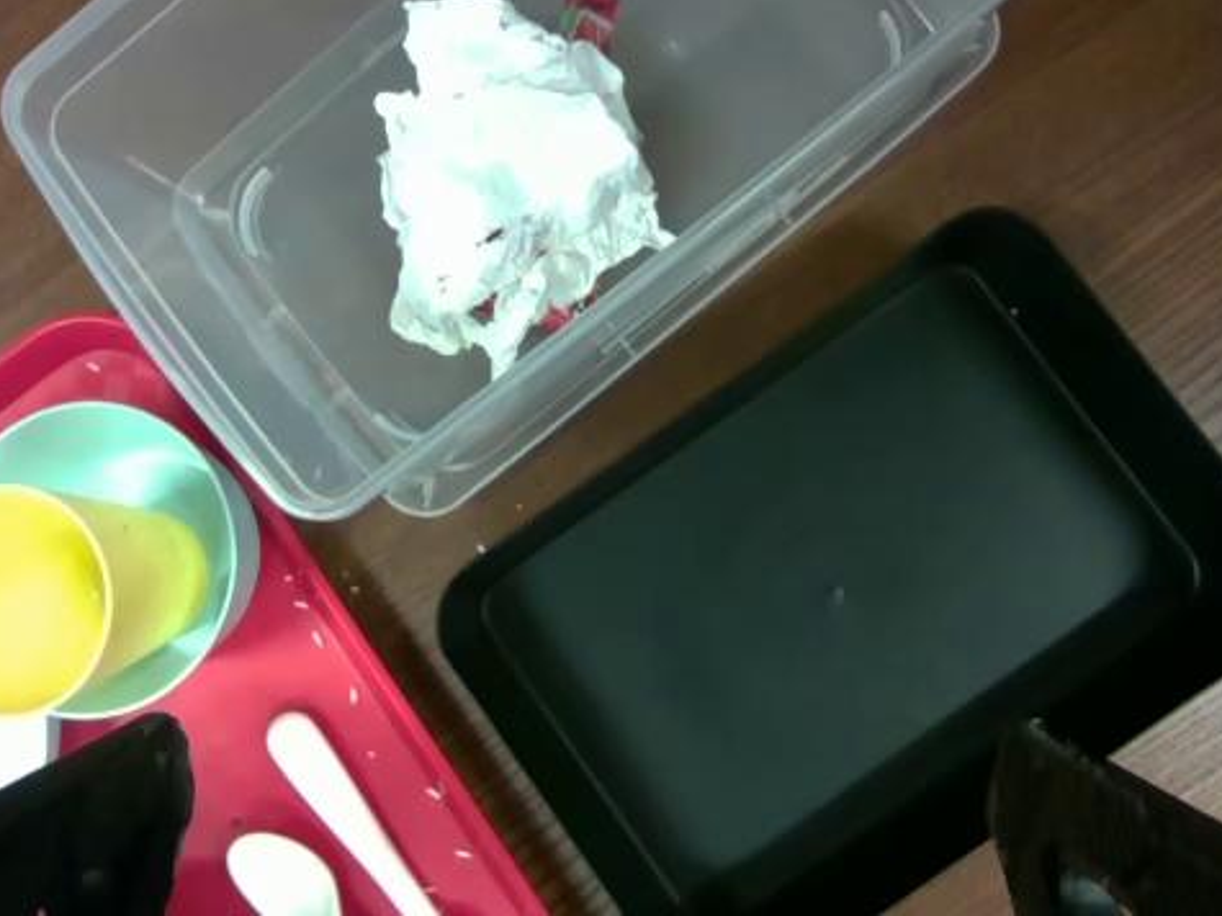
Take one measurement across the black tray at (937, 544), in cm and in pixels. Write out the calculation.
True size ≈ 27.7 cm
Edge pixels: (563, 821), (1167, 392)
Apparent size = √((1167 − 563)² + (821 − 392)²) = 741 px
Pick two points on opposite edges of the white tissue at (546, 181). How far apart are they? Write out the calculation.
True size ≈ 10.0 cm
Edge pixels: (385, 193), (646, 174)
Apparent size = √((646 − 385)² + (193 − 174)²) = 262 px
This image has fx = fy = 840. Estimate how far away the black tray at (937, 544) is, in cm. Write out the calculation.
Distance from the camera = focal length × true size ÷ apparent size = 840 × 27.7 ÷ 741 = 31.4 cm
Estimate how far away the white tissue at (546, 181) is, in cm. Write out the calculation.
Distance from the camera = focal length × true size ÷ apparent size = 840 × 10.0 ÷ 262 = 32.1 cm
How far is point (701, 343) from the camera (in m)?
0.35
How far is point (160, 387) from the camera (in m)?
0.36
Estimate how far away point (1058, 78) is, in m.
0.35
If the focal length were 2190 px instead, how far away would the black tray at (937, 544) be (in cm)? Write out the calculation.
Distance from the camera = focal length × true size ÷ apparent size = 2190 × 27.7 ÷ 741 = 81.9 cm
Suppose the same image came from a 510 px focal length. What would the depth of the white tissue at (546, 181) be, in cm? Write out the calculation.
Distance from the camera = focal length × true size ÷ apparent size = 510 × 10.0 ÷ 262 = 19.5 cm
